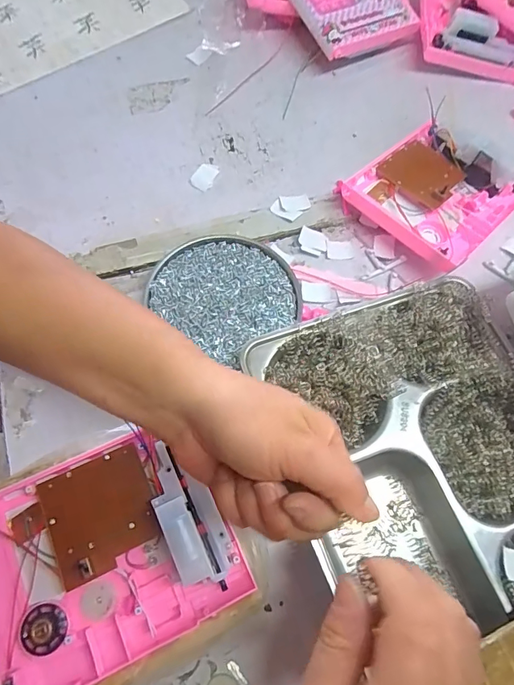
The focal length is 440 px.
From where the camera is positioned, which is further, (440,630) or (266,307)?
(266,307)

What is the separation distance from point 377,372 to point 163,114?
1.233 feet

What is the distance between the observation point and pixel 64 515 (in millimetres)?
295

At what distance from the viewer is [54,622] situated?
27.1cm

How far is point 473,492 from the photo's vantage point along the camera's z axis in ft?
1.07

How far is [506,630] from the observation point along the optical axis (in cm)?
27.7

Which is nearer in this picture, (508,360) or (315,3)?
(508,360)

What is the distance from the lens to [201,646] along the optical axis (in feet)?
0.91

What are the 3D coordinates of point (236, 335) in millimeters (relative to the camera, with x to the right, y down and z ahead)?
(-19, -6, 385)

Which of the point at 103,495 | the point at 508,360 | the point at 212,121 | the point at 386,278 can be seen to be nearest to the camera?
the point at 103,495

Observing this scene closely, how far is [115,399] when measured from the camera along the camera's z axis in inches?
10.08

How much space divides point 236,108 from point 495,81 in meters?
0.31

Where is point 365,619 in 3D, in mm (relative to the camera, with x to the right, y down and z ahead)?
(45, 116, 182)

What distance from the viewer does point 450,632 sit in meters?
0.17

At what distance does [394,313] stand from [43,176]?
1.226 ft

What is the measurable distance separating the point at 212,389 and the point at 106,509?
0.14 m

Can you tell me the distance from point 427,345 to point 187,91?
15.44 inches

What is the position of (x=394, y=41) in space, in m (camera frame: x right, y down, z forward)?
(0.161, -0.355, 0.527)

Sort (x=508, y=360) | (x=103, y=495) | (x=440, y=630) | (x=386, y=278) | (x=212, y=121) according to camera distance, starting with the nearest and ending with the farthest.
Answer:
(x=440, y=630) → (x=103, y=495) → (x=508, y=360) → (x=386, y=278) → (x=212, y=121)

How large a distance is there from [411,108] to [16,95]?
450 mm

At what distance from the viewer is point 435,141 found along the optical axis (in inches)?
18.62

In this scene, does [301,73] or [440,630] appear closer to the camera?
[440,630]

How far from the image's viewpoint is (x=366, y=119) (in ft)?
1.65
